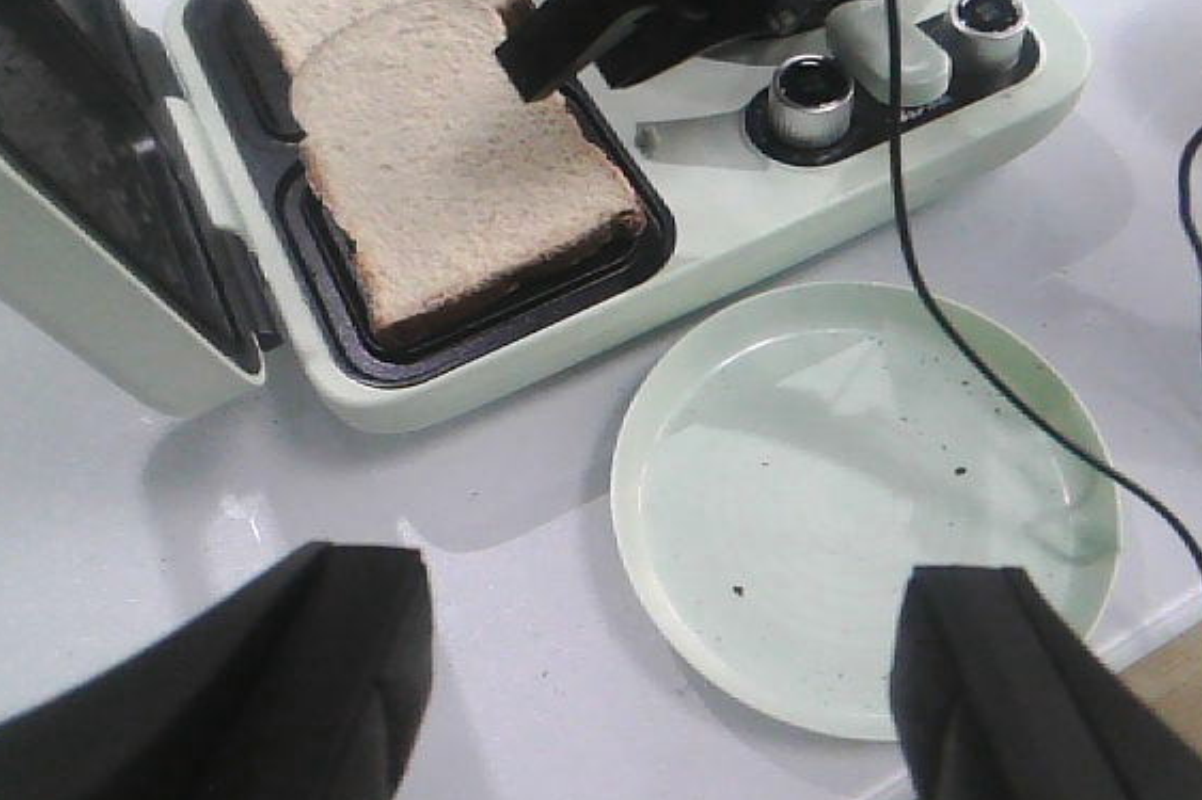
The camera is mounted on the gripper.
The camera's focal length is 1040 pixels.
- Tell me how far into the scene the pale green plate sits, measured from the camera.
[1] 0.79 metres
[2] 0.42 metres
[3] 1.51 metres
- 2
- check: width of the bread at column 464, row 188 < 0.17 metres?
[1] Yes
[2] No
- 1
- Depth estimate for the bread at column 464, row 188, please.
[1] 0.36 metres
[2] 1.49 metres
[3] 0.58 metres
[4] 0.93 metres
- 1
